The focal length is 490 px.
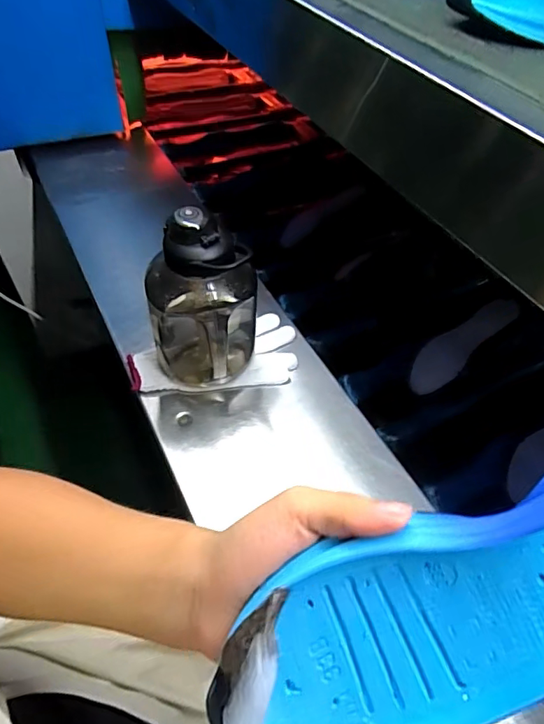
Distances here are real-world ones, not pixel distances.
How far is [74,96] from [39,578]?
4.600 feet

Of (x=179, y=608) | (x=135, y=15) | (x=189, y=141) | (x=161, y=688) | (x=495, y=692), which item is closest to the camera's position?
(x=495, y=692)

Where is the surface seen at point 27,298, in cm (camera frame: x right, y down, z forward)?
(-61.0, -17.1, 130.5)

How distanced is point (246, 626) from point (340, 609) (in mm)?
41

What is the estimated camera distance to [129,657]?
43.9 centimetres

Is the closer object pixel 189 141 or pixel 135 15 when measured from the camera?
pixel 135 15

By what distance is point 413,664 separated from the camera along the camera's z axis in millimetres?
219

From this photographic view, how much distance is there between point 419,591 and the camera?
216mm

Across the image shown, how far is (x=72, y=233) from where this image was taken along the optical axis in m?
0.852

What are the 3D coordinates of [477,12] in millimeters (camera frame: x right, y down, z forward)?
(177, -302, 376)

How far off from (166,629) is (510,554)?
0.160 metres

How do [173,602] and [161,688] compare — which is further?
[161,688]

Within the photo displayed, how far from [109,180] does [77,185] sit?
0.076 m

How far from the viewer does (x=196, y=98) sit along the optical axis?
4.352 feet

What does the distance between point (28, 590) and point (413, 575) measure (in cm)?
20.3

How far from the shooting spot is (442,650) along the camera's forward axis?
0.710 feet

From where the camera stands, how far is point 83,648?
0.432m

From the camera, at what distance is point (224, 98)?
1.327m

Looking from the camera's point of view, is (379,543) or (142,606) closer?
(379,543)

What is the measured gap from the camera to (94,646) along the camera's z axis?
435mm

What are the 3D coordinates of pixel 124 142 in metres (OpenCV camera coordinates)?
(-0.330, -0.505, 1.111)

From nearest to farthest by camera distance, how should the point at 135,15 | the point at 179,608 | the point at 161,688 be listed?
the point at 179,608, the point at 161,688, the point at 135,15

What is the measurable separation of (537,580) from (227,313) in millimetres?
416
